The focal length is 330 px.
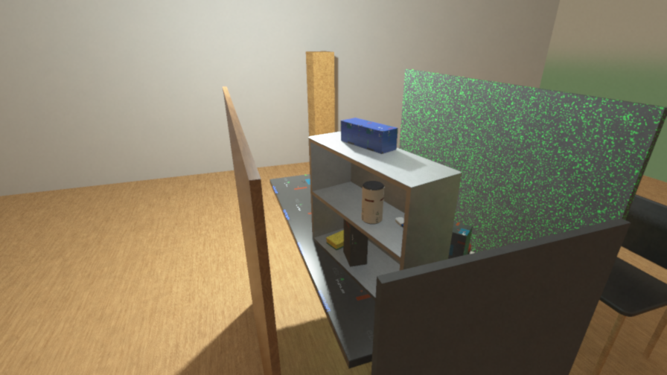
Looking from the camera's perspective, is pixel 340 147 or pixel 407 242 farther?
pixel 340 147

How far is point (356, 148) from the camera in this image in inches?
41.77

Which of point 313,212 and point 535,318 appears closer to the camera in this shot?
point 535,318

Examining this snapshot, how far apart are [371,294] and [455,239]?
12.51 inches

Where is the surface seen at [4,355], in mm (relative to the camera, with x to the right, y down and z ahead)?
(-1875, 958, 1907)

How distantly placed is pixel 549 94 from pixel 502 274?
2.647 ft

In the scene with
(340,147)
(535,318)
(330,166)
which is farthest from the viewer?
(330,166)

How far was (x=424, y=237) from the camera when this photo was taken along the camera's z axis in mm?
877

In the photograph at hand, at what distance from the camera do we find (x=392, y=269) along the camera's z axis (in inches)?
45.49

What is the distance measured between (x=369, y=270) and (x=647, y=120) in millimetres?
888

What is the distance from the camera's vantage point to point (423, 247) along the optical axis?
890mm

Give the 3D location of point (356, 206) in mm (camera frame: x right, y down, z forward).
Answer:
(80, 65, 1143)

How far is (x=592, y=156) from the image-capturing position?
1031 millimetres

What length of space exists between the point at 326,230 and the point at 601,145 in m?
0.96

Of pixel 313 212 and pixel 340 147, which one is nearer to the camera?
pixel 340 147

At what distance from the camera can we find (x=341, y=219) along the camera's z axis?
54.62 inches

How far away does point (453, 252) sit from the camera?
107.7cm

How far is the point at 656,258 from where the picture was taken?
5.752 feet

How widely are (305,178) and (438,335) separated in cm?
140.3

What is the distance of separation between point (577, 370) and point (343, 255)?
5.157 feet

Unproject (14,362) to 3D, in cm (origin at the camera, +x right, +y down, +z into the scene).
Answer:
(-177.8, 97.7, 186.3)

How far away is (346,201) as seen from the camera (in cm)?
118.1

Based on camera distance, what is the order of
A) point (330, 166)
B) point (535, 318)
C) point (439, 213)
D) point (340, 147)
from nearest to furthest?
point (535, 318), point (439, 213), point (340, 147), point (330, 166)
